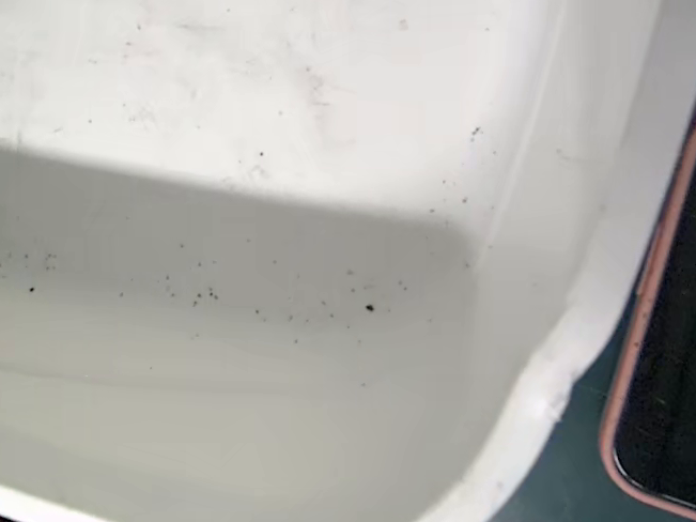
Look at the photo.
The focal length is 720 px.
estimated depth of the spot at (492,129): 20.0 centimeters
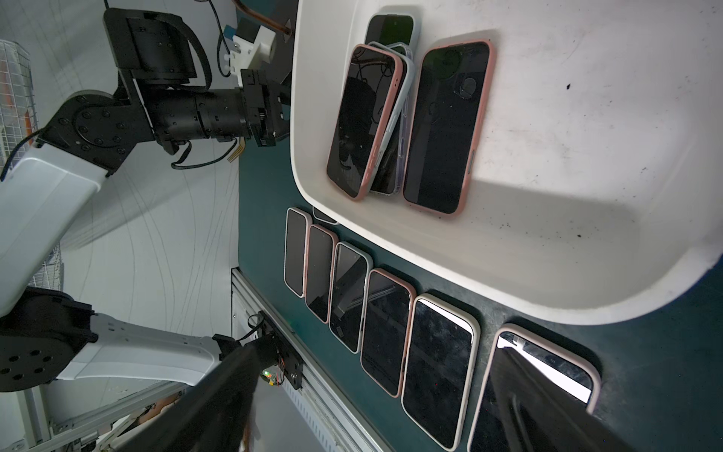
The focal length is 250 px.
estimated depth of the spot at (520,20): 21.4 centimeters
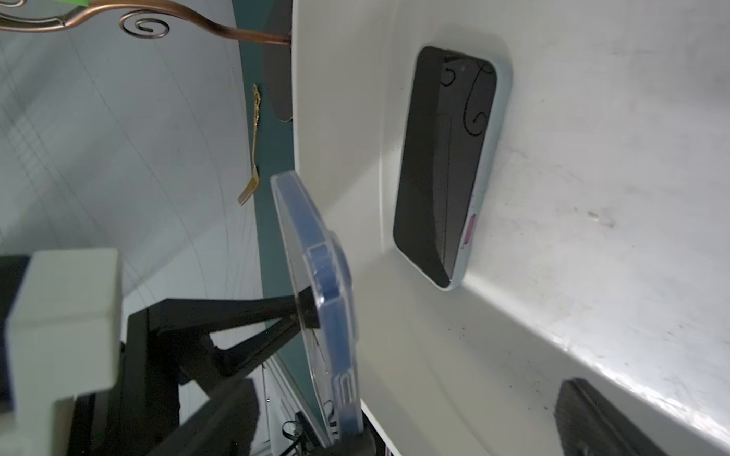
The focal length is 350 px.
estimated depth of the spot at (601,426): 6.9 centimeters
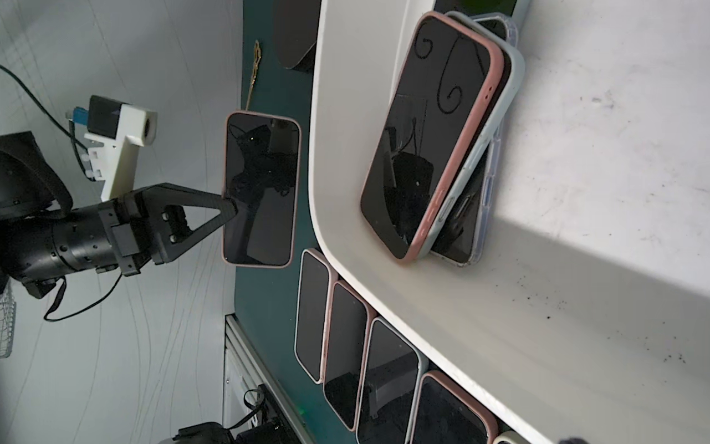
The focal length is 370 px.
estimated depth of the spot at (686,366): 17.1 centimeters
